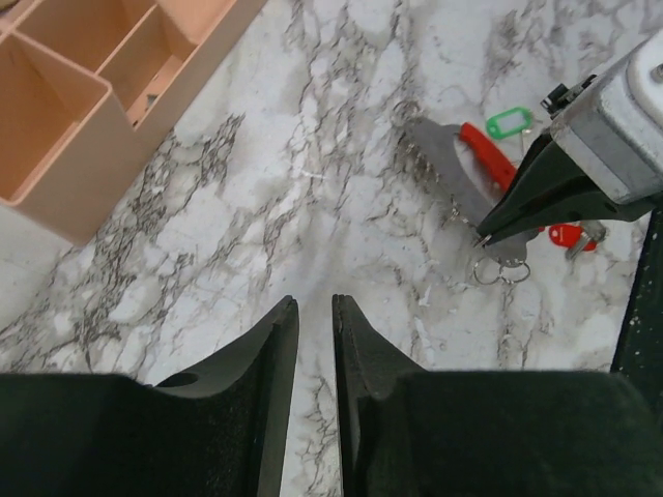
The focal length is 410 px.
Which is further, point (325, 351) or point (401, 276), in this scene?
point (401, 276)

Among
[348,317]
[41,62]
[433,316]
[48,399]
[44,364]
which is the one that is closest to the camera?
[48,399]

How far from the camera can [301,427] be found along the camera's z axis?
286 millimetres

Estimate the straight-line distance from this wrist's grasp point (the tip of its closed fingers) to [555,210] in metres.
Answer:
0.161

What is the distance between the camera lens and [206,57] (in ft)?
1.007

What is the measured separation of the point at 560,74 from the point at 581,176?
0.269 meters

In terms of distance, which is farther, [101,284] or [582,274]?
[582,274]

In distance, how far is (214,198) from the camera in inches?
12.21

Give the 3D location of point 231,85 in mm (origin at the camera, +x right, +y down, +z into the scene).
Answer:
(-86, -139, 334)

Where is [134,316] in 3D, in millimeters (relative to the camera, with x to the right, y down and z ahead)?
(-140, 43, 281)

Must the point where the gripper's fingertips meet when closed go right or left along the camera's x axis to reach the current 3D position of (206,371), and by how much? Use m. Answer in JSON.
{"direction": "left", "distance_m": 0.018}

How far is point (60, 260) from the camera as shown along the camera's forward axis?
0.279 metres

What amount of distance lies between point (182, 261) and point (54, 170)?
103 mm

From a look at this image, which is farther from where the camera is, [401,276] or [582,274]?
[582,274]

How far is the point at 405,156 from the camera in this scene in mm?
351

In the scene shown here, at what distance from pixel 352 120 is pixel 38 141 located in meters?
0.232

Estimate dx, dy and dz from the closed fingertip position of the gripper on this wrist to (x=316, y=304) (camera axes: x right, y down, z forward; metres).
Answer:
(-0.007, 0.020, 0.158)

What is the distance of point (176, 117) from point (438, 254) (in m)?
0.235

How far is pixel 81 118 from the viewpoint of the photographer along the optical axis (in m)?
0.281

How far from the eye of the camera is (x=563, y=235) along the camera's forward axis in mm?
362

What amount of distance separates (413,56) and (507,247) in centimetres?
19.8

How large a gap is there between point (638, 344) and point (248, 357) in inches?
15.64

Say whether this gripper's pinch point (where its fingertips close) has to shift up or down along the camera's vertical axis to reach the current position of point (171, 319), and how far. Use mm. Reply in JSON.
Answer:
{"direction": "down", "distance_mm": 28}

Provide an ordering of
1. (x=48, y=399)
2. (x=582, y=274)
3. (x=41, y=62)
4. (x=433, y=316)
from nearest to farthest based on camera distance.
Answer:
(x=48, y=399), (x=41, y=62), (x=433, y=316), (x=582, y=274)

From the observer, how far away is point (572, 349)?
0.341 metres

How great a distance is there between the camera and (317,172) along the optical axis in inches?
13.05

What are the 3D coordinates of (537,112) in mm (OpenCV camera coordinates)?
(195, -137, 390)
